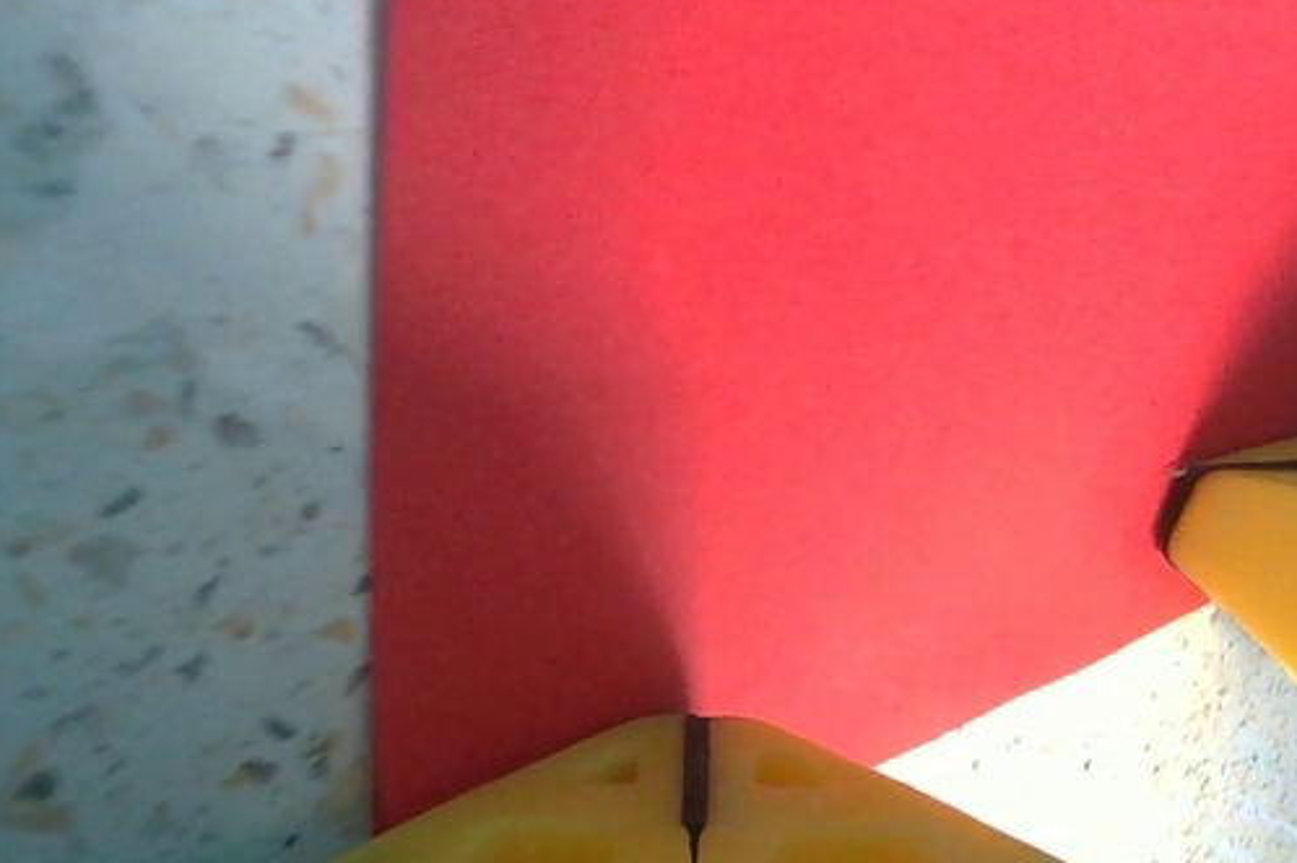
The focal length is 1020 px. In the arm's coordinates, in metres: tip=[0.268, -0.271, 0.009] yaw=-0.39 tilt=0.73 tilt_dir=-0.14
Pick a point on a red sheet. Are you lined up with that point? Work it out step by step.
Red sheet: pixel (864, 198)
Going straight down, the gripper lands at: (678, 763)
Gap right in the image ~ 0.020 m
Gap up in the image ~ 0.051 m
Image right, in the arm's axes = (cos(yaw), sin(yaw)) = (cos(-0.39), sin(-0.39)) = (0.925, -0.380)
Image up, in the arm's axes = (-sin(yaw), cos(yaw)) = (0.380, 0.925)
Move = gap right * image right + gap up * image up = 0.020 * (0.925, -0.380) + 0.051 * (0.380, 0.925) = (0.038, 0.040) m
Target = tip + move = (0.268, -0.271) + (0.038, 0.040) = (0.306, -0.231) m
Length of the move = sqrt(0.038**2 + 0.040**2) = 0.055 m
Lined up (within 0.02 m)? 0.055 >= 0.02, so no
